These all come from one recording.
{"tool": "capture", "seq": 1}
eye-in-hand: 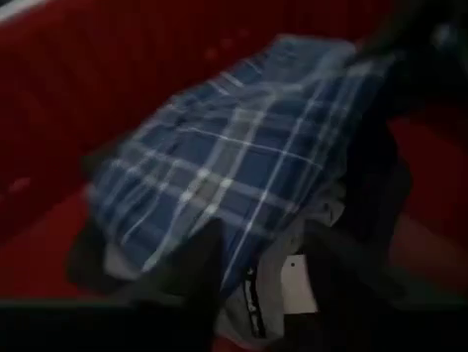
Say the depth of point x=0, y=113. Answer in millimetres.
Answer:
309
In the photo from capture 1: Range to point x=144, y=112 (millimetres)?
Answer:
415
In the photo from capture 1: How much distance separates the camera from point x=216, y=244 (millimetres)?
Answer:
83
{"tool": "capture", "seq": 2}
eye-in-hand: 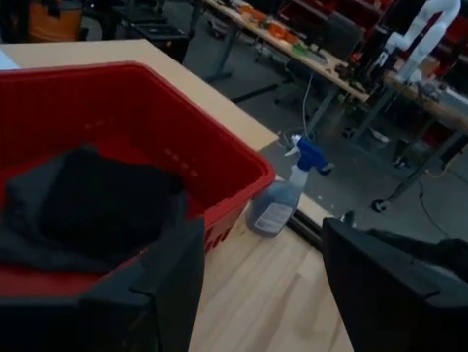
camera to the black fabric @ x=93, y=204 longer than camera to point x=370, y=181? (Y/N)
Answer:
N
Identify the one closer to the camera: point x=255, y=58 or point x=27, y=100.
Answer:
point x=27, y=100
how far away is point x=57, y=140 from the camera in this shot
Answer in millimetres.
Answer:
689
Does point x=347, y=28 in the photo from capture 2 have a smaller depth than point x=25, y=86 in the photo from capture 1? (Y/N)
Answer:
N
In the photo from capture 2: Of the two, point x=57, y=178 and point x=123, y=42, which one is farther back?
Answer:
point x=123, y=42
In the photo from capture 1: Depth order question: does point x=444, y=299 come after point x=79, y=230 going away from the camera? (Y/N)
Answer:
N
